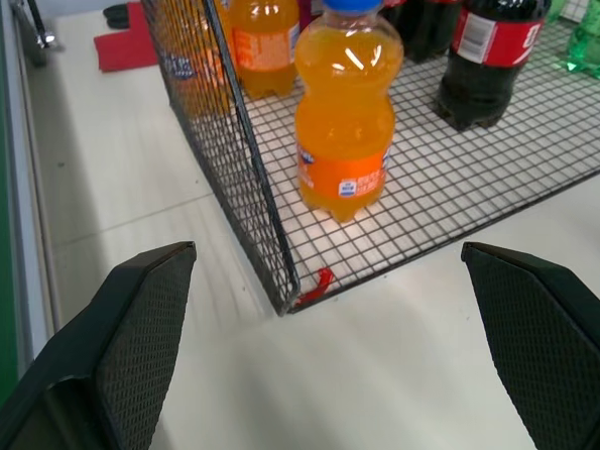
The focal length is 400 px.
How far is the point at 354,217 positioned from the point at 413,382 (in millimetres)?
120

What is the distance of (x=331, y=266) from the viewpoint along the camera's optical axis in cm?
26.5

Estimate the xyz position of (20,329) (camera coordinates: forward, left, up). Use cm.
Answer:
(16.0, 11.5, -4.3)

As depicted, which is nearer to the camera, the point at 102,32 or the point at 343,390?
the point at 343,390

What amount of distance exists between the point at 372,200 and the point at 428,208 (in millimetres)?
48

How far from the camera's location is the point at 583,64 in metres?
0.40

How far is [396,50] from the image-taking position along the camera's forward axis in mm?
204

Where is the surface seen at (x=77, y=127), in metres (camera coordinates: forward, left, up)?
(0.364, 0.208, 0.091)

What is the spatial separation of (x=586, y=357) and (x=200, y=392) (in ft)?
0.64

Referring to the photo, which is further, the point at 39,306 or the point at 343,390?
the point at 343,390

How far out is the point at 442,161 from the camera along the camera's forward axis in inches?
13.02

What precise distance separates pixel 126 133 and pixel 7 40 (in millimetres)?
124

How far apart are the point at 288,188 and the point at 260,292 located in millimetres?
94

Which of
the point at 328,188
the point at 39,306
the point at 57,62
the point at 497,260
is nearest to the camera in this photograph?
the point at 497,260

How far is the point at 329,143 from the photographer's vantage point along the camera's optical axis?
8.93 inches

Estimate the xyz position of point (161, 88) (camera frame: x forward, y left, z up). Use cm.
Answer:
(40.2, 14.1, 14.0)

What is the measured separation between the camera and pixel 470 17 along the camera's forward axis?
291 millimetres

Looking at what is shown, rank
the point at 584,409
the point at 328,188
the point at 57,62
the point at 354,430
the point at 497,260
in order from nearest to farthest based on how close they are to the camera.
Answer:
the point at 584,409
the point at 497,260
the point at 354,430
the point at 328,188
the point at 57,62

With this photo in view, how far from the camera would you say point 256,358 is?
227 mm

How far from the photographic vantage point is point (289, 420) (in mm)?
206

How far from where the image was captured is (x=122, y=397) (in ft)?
0.20

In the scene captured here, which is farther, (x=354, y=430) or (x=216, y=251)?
(x=216, y=251)

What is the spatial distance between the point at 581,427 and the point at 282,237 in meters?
0.12
